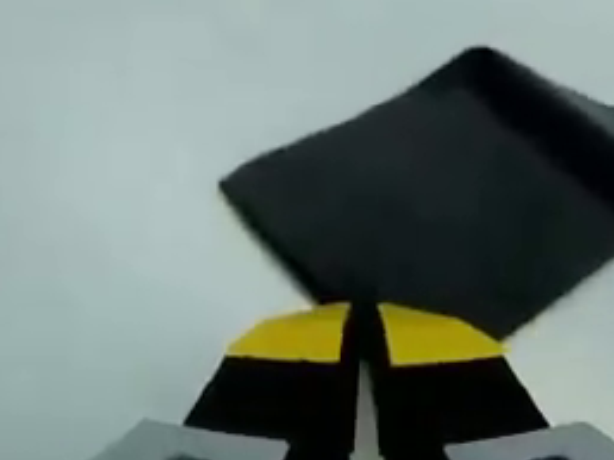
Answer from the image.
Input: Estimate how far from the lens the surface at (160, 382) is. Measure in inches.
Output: Looks like 4.9 inches.
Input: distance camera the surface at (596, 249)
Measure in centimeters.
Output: 14.6 centimeters from the camera.
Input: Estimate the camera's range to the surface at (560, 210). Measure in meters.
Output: It's roughly 0.153 meters from the lens.
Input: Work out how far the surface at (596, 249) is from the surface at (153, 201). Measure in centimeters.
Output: Somewhere around 14.3 centimeters.
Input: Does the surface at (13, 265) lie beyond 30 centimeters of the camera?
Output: No.
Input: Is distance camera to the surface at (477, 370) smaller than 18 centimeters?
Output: Yes.
